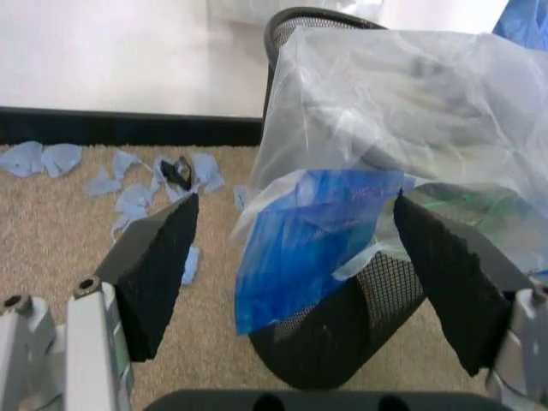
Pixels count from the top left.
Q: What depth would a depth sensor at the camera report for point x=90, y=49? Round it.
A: Depth: 42 cm.
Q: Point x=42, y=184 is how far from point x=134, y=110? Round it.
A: Around 16 cm.
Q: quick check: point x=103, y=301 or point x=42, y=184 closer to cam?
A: Going with point x=103, y=301.
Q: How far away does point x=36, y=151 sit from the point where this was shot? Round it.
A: Roughly 44 cm.
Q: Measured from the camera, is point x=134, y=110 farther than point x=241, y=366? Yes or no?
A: Yes
